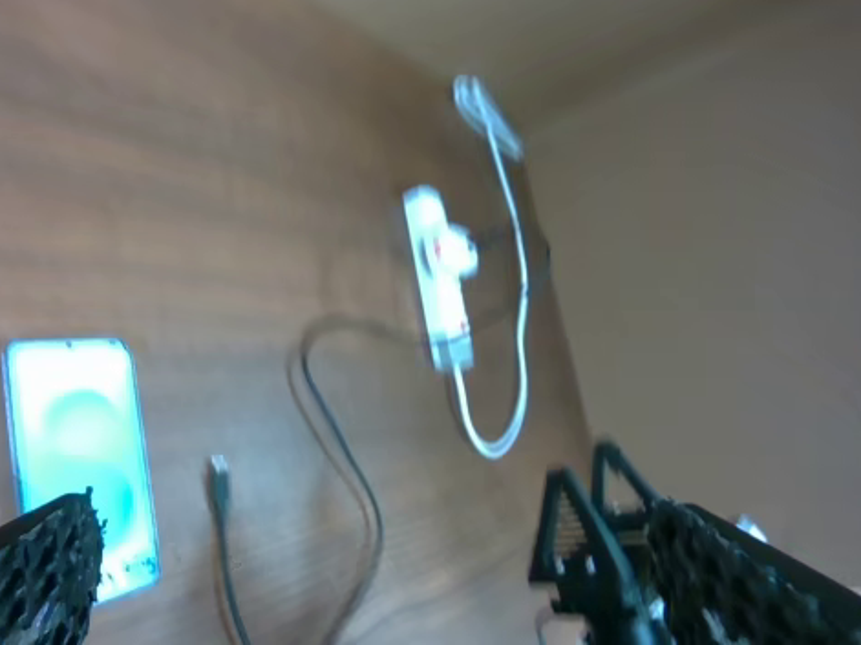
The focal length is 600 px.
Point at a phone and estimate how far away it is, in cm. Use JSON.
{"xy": [70, 386], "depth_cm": 33.9}
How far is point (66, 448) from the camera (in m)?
0.329
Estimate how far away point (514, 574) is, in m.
0.678
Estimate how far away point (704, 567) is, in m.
0.083
